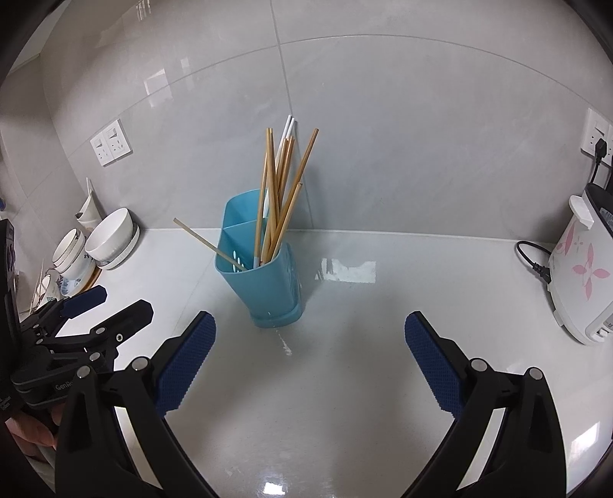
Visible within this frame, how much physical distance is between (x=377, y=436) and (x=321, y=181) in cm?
36.6

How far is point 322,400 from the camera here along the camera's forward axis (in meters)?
0.242

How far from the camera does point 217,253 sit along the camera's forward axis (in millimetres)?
256

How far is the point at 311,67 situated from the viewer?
234mm

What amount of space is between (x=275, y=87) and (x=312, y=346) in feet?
1.158

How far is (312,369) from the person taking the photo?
27.3cm

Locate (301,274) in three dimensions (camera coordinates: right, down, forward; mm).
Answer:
(-17, 39, 382)

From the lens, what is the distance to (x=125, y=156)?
37.8cm

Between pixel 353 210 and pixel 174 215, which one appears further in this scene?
pixel 174 215

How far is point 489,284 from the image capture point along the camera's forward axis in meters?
0.305

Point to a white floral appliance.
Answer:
(579, 276)

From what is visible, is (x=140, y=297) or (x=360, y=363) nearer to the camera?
(x=360, y=363)

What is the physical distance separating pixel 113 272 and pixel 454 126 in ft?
2.602

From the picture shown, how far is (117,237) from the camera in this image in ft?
1.461

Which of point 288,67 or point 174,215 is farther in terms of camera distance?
point 174,215

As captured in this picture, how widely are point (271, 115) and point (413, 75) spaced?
20.3 cm

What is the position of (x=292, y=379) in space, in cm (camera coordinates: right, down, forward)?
(-2.4, 16.3, 26.5)

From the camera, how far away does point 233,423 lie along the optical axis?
0.227m
